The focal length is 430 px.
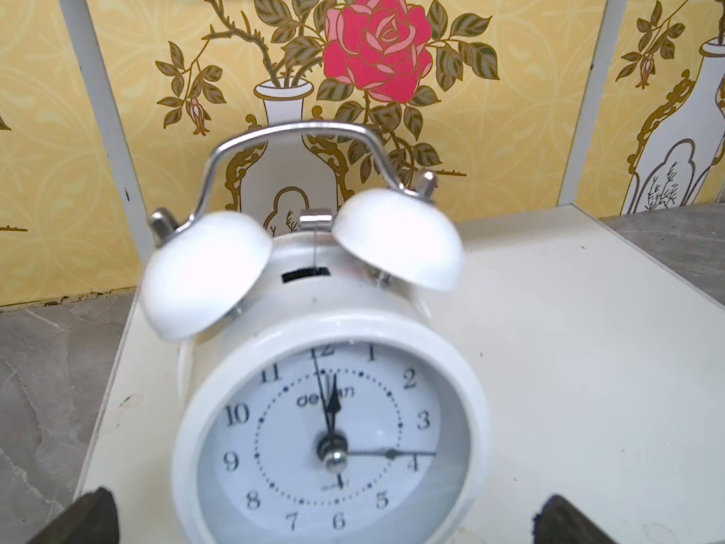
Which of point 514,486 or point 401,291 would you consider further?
point 514,486

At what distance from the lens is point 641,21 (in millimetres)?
558

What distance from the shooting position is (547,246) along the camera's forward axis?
0.904 ft

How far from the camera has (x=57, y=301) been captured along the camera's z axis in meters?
0.516

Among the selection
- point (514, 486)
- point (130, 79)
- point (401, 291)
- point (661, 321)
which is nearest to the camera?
point (401, 291)

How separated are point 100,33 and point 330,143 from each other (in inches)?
10.40

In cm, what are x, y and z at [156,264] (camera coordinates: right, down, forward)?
(-4.7, -0.2, 9.3)

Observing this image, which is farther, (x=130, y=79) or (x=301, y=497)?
(x=130, y=79)

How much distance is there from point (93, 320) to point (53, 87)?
237 mm

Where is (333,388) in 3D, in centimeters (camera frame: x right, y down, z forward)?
(-0.7, 2.5, 10.1)

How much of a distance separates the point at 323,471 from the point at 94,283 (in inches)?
21.39

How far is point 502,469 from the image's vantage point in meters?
0.157

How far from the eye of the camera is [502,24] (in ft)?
1.687

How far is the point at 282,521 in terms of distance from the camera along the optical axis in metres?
0.111

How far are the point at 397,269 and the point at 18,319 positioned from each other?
0.553 m

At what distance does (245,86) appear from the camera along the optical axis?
18.42 inches

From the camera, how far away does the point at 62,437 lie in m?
0.346

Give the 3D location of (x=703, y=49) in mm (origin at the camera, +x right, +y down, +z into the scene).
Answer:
(423, -262, 599)

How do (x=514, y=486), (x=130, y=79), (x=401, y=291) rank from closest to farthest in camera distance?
(x=401, y=291) → (x=514, y=486) → (x=130, y=79)

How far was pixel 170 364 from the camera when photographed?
0.195m

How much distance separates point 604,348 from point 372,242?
15.5cm

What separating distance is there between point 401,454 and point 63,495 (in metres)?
0.329
